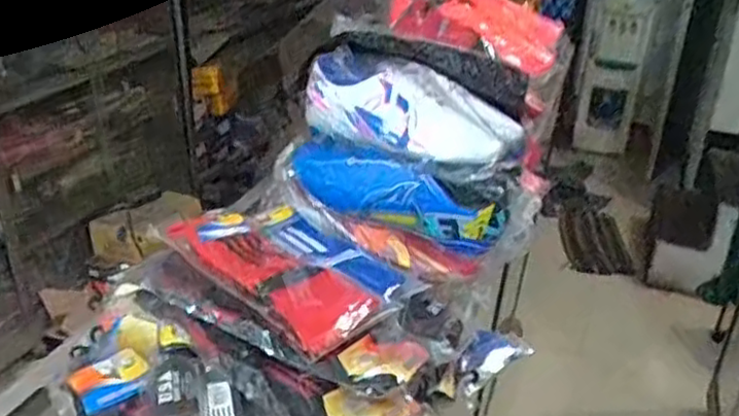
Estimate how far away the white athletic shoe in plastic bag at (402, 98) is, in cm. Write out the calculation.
Edge pixels: (307, 83), (524, 136)
Real span ~ 26.9 cm
Apparent span = sqrt((524 - 307)**2 + (136 - 83)**2) = 223 px
Focal length ~ 730 px
Distance = focal length * real span / apparent span = 730 * 26.9 / 223 = 88.1 cm
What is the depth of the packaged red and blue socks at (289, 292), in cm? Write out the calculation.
Edge pixels: (165, 231), (412, 282)
Real span ~ 24.2 cm
Apparent span = sqrt((412 - 165)**2 + (282 - 231)**2) = 252 px
Distance = focal length * real span / apparent span = 730 * 24.2 / 252 = 70.1 cm
